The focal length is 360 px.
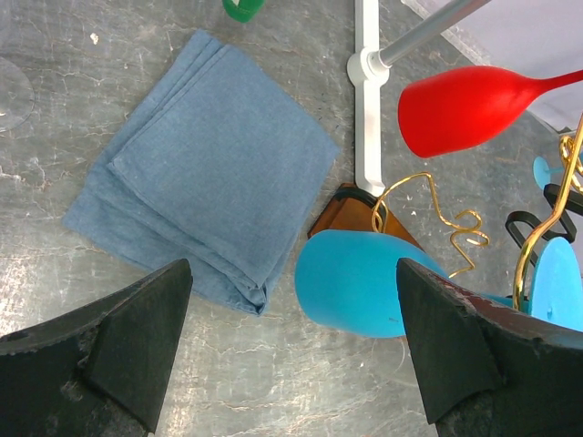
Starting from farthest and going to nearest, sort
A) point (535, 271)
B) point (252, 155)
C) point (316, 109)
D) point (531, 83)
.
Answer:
point (316, 109), point (252, 155), point (531, 83), point (535, 271)

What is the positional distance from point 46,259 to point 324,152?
30.2 cm

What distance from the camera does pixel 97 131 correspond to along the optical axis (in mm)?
322

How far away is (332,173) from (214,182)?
0.546ft

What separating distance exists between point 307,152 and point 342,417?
0.32 meters

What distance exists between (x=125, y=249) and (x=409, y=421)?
0.43m

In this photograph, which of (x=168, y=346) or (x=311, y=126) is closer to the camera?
(x=168, y=346)

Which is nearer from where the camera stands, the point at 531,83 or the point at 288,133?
the point at 531,83

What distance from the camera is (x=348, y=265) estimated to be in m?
0.25

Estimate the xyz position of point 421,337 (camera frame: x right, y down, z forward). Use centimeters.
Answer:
(4.2, 4.0, 11.9)

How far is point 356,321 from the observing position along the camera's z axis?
0.24 m

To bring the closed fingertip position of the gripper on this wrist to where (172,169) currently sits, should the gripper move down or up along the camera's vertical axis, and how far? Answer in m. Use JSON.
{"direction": "up", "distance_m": 0.065}

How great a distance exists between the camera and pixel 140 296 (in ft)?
0.33

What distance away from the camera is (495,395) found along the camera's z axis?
75 millimetres

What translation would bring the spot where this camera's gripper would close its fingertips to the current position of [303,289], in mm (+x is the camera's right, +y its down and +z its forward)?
(8, 36, 125)

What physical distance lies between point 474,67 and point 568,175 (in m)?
0.16

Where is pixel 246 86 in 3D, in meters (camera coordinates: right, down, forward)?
(-0.056, -0.144, 0.388)

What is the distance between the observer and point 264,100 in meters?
0.40

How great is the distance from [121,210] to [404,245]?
0.780 ft

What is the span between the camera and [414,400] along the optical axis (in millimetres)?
488

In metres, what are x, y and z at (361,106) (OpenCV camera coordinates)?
(0.088, -0.153, 0.485)

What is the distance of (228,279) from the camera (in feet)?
1.17

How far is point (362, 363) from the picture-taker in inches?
17.65

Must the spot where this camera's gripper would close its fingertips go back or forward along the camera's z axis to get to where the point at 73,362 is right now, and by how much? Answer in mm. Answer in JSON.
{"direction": "back", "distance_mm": 79}

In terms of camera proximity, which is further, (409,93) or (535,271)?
(409,93)

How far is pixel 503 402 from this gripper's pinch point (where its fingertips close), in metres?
0.09

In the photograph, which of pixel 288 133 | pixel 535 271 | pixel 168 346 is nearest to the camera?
pixel 168 346
